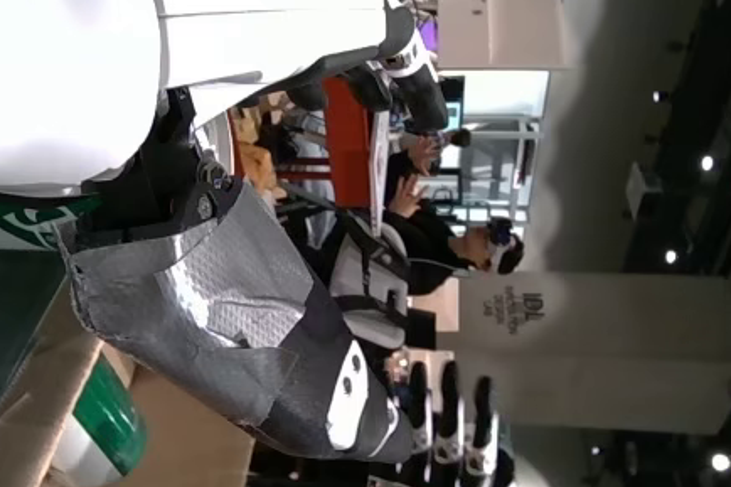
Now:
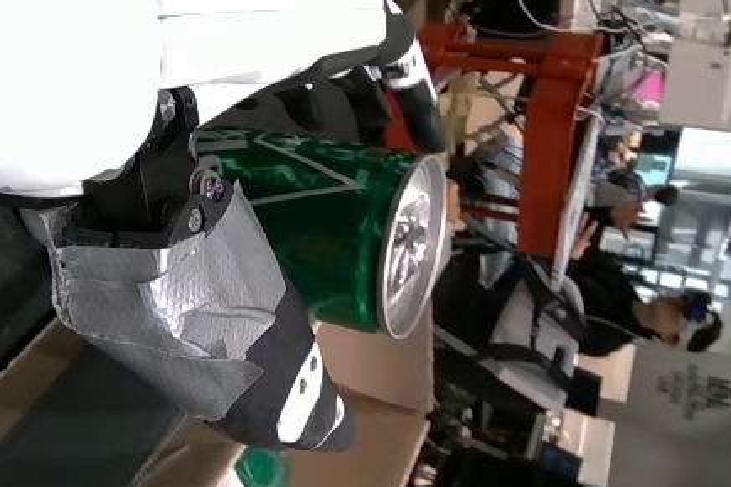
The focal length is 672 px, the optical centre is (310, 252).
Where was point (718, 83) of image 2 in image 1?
[481, 27]
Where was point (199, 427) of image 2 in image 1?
[35, 376]
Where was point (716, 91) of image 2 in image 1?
[482, 35]
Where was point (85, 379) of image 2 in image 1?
out of view
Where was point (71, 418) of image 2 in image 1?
out of view
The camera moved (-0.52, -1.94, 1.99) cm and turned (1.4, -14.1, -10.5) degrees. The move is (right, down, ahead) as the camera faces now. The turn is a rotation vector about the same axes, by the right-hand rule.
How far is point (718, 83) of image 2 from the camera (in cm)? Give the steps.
In image 1: (481, 27)
Lens distortion: small
Corrected for the turn = (481, 27) rotated by (-1.4, 14.1, 10.5) degrees = (713, 76)
Disparity in y = 76 - 83 = -7 px, too small to triangulate
Depth by eye ≈ 148.9 cm
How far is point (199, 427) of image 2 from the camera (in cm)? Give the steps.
In image 1: (35, 376)
Lens distortion: small
Corrected for the turn = (35, 376) rotated by (-1.4, 14.1, 10.5) degrees = (194, 350)
Disparity in y = 350 - 427 = -77 px
Pixels from centre = 350 - 252 = 98 px
Depth = (focal length × move down - pixels from centre × move ahead) / disparity = (672 × (-1.94) - 98 × 1.99) / (-77) = (-1303.68 - 195.02) / (-77) = -1498.7 / (-77) = 19.5 cm
